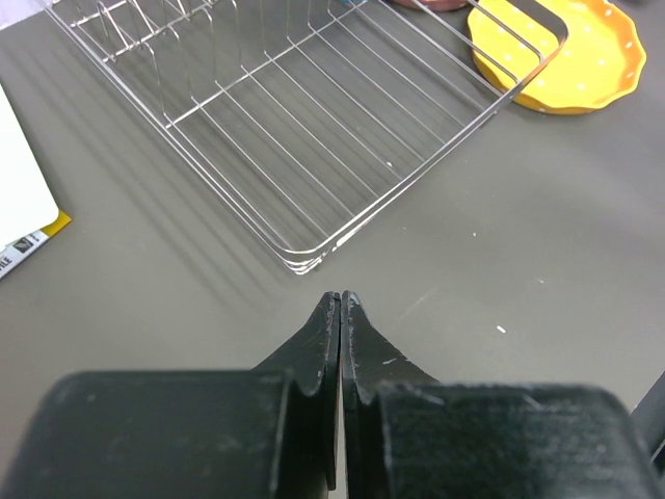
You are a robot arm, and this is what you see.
How far into the scene is the point at [187, 352], counting from the camera?

Roughly 33.1 centimetres.

Which of the two, the point at [60, 345] or the orange plate located at [590, 60], is further from the camera?

The orange plate located at [590, 60].

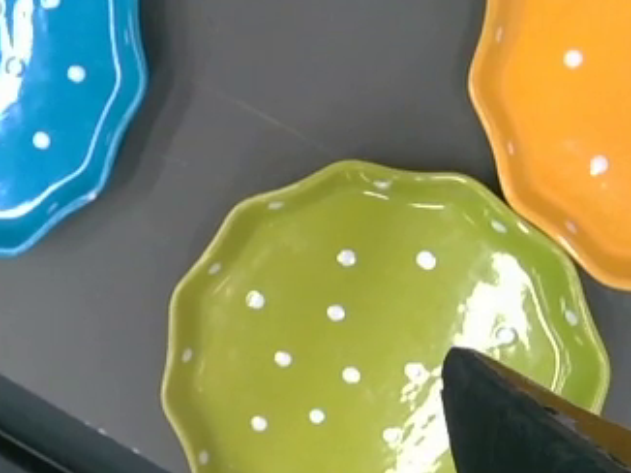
How far into the scene is the point at [142, 159], counting from the camera?

Roughly 36.2 centimetres.

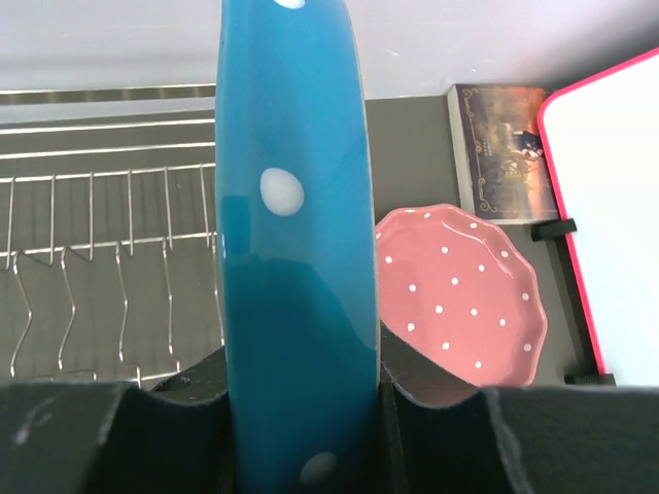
How far into the scene is the point at [80, 179], counting from the camera?

Roughly 35.0 centimetres.

